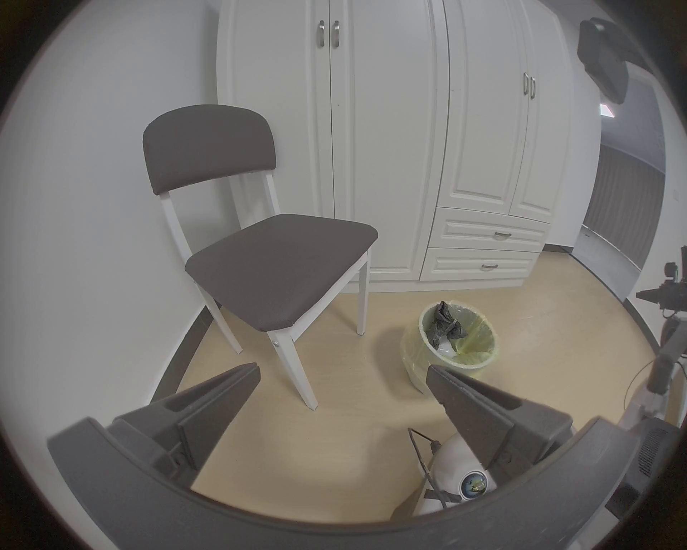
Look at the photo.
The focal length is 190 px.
The camera is separated from the point at [206, 202] by 68.9 cm.
The camera is separated from the point at [210, 125] by 32.3 cm.
The camera is separated from the point at [391, 266] by 82.8 cm.
